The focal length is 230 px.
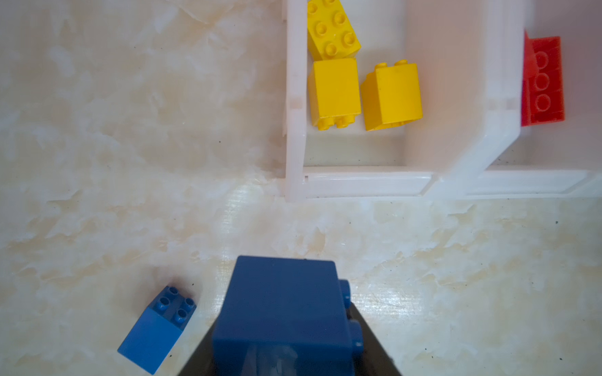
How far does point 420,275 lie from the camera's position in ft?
0.73

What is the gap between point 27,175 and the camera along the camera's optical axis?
17.4 cm

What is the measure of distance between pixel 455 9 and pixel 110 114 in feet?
0.86

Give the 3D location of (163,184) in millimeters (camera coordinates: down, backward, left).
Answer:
(-3, -188, 118)

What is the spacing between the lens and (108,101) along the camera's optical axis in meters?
0.18

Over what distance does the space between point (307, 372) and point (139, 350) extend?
16.6 cm

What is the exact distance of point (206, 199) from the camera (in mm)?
194

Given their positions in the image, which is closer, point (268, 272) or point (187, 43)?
point (268, 272)

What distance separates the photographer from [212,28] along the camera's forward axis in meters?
0.19

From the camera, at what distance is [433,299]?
0.23 m

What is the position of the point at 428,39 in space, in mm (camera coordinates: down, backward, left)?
(-103, -174, -94)

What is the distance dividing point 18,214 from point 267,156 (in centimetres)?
21.0

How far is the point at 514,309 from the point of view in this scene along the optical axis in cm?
23.5

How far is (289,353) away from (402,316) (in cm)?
19.7

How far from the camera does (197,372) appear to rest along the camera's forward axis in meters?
0.06

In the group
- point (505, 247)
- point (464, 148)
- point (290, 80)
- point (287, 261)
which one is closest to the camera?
point (287, 261)

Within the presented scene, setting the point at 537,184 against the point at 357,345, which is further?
the point at 537,184

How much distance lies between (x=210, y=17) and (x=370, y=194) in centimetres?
18.9

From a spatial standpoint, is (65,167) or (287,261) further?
(65,167)

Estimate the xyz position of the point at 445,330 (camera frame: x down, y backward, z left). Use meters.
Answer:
(0.126, -0.228, -0.136)

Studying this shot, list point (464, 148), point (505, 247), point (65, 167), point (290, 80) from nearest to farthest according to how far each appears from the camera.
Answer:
point (290, 80) < point (464, 148) < point (65, 167) < point (505, 247)

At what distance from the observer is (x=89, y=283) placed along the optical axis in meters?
0.18

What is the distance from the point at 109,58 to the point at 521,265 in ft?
1.34
